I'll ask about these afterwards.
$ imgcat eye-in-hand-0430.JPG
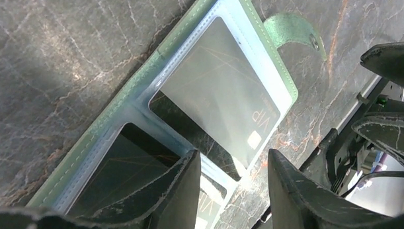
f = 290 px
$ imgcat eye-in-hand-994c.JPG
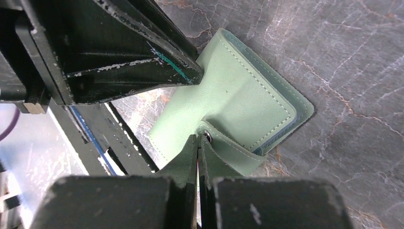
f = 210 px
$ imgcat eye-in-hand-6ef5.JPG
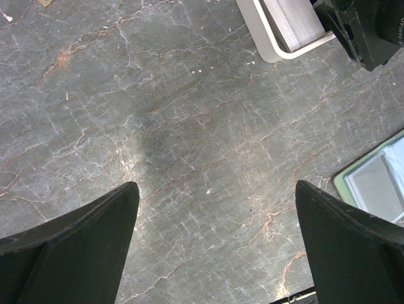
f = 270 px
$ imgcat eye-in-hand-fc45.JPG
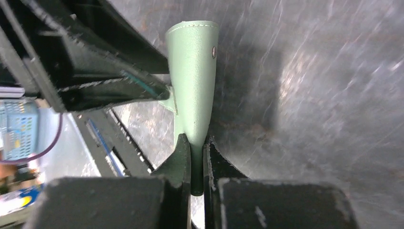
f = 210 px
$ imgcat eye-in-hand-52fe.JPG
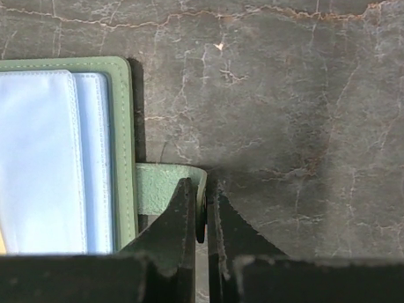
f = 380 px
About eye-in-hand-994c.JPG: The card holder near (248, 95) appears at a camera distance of 12.3 cm.
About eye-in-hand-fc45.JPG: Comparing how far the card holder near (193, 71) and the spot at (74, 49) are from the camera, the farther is the spot at (74, 49).
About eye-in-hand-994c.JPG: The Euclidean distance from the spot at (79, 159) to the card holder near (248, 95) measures 27.6 cm.
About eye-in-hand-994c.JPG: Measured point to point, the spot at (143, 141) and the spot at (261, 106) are 13.8 cm apart.
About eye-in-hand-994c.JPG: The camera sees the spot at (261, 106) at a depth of 12.0 cm.
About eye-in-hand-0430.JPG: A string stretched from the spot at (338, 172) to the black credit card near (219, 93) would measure 19.9 cm.
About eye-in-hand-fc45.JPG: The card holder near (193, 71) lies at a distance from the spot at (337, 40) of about 8.4 cm.
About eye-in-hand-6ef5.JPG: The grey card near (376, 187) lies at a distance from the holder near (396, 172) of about 3.3 cm.
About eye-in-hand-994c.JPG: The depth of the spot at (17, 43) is 8.5 cm.
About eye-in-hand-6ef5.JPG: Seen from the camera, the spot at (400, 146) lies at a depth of 32.8 cm.
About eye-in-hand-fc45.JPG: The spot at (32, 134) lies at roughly 66.9 cm from the camera.
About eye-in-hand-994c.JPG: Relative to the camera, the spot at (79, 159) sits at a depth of 29.4 cm.
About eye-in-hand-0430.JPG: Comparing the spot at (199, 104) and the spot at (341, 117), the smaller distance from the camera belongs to the spot at (199, 104).
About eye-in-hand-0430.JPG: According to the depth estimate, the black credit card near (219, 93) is 14.8 cm from the camera.
